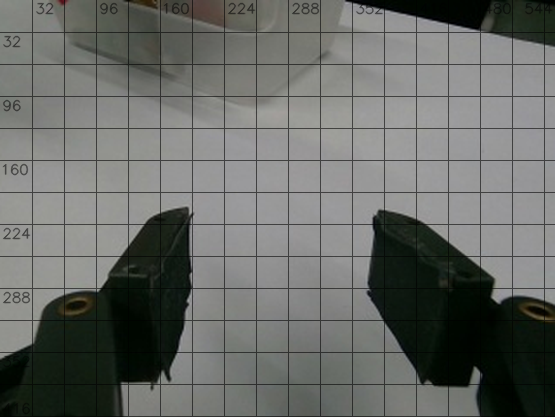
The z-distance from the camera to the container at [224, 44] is 233 millimetres.
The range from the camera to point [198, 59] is 253 millimetres.
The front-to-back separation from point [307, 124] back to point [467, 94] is 39 millimetres.
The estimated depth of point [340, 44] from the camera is 346 millimetres.
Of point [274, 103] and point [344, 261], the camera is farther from point [274, 103].
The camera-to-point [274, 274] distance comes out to 168 millimetres.
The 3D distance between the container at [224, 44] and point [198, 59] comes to 29 millimetres.
